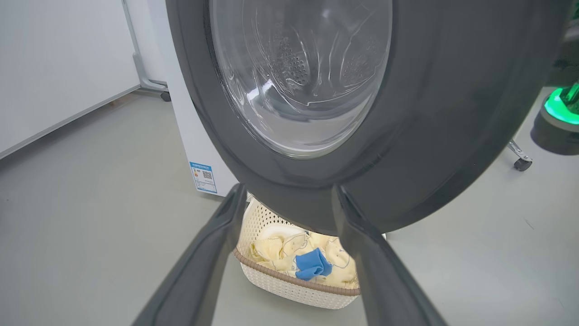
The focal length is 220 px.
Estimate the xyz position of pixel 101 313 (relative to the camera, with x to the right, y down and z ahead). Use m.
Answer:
(-0.374, 0.313, 0.424)

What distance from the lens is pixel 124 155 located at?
0.818 m

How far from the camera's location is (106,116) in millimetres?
1044

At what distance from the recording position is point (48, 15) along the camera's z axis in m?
0.739

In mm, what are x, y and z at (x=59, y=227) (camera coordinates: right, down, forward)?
(-612, 188, 567)

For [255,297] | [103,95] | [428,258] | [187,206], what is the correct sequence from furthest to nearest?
1. [103,95]
2. [187,206]
3. [428,258]
4. [255,297]

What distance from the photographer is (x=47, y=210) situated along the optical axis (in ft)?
1.983

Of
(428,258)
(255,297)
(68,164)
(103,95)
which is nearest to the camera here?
(255,297)

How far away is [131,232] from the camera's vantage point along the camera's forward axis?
573mm

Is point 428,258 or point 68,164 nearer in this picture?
point 428,258

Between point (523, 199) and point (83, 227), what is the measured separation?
139.2 cm

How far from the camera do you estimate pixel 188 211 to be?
63.4 centimetres

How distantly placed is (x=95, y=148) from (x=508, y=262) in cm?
139.3

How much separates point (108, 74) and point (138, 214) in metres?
0.803

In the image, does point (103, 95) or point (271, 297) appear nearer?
point (271, 297)

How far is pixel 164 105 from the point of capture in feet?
3.808

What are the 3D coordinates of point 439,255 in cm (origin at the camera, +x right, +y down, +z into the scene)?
(39.0, 25.6, 56.9)

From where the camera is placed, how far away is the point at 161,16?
381 mm

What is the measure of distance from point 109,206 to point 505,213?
1229 mm

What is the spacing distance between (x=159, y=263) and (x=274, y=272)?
1.036 feet

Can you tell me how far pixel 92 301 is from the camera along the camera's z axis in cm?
43.9

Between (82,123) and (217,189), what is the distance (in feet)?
2.760
